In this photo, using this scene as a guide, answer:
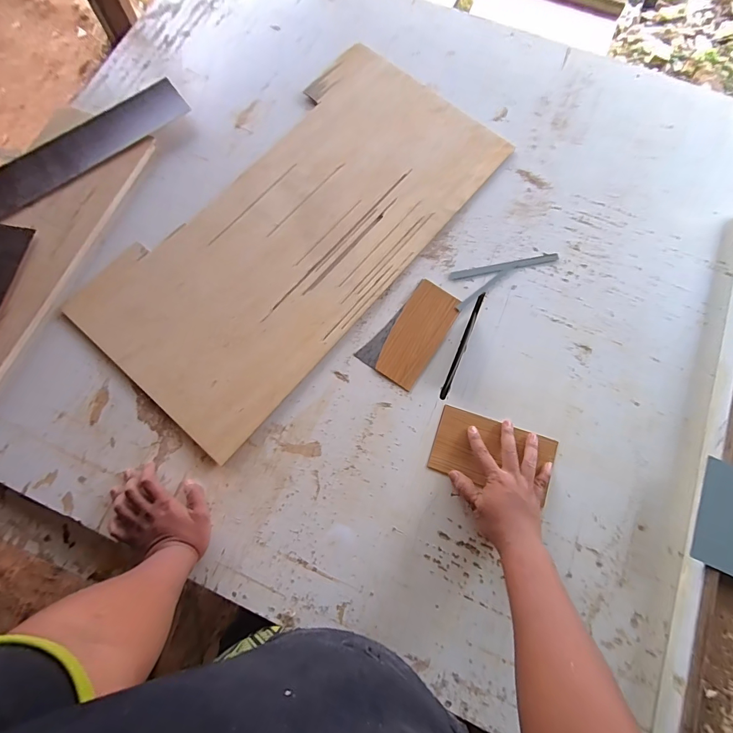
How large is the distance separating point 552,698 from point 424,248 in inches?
24.03

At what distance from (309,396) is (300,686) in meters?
0.398

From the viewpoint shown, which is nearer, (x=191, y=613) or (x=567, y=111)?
(x=567, y=111)

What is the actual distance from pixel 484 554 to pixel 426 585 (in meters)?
0.096

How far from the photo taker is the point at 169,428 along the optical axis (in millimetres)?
588

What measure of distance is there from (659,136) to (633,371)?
45.4 centimetres

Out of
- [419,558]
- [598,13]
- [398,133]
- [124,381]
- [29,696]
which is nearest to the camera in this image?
[29,696]

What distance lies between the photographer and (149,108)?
72.6cm

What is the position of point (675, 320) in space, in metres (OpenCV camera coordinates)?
(0.514, -0.077, 0.629)

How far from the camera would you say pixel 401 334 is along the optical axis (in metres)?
0.633

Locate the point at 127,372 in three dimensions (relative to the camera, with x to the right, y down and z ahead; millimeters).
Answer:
(-387, 9, 612)

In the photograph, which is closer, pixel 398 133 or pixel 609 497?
pixel 609 497

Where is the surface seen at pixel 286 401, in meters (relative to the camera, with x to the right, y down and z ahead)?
(-0.128, 0.056, 0.605)

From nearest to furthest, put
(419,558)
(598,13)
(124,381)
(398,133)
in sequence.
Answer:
(419,558) → (124,381) → (398,133) → (598,13)

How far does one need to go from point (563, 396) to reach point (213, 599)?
3.870ft

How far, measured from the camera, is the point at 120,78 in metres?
0.761

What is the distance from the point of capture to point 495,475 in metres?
0.533

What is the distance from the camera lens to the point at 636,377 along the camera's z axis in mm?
615

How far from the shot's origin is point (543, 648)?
0.371m

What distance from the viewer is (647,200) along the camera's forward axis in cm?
67.8

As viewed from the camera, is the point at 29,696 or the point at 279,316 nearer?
the point at 29,696

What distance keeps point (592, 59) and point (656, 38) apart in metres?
1.311

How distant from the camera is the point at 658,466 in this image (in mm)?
580
